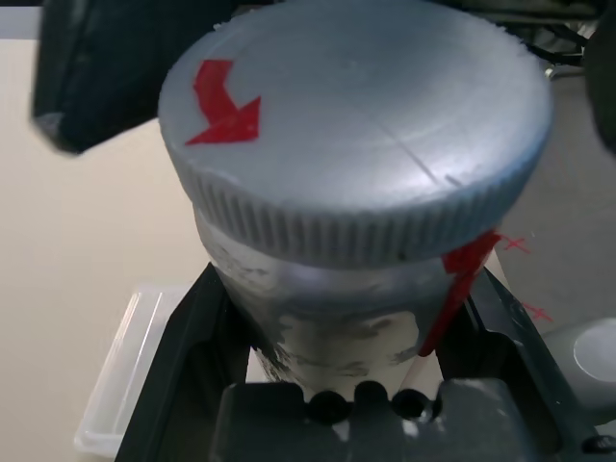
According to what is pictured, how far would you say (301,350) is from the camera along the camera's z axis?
8.1 centimetres

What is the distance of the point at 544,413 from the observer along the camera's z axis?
65 mm

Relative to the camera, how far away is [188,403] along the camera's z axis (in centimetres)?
7.5

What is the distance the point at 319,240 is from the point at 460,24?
0.045m

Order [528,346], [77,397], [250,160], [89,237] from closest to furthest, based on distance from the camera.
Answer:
[250,160], [528,346], [77,397], [89,237]

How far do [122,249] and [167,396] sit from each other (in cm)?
28.6

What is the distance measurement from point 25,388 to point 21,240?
0.143 meters

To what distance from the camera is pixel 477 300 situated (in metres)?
0.083

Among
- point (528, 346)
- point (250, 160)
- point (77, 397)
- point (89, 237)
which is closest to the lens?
point (250, 160)

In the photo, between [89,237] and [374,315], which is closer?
[374,315]

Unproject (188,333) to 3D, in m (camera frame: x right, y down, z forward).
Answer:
(-0.026, 0.021, 0.082)

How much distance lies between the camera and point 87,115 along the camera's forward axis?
67 mm

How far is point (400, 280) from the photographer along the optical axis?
60mm

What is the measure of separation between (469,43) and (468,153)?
0.024 meters

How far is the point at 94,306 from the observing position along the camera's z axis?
0.281m

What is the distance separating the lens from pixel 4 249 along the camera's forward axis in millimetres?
316

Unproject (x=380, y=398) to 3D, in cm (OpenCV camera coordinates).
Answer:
(1.2, 2.8, 6.3)

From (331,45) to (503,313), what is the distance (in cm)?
6.4

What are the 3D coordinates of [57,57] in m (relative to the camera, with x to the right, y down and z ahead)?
(-0.042, -0.029, 0.062)

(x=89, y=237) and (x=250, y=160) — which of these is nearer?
(x=250, y=160)

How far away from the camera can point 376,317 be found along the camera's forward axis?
68 mm

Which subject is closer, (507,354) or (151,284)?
(507,354)

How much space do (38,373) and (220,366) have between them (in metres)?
0.231
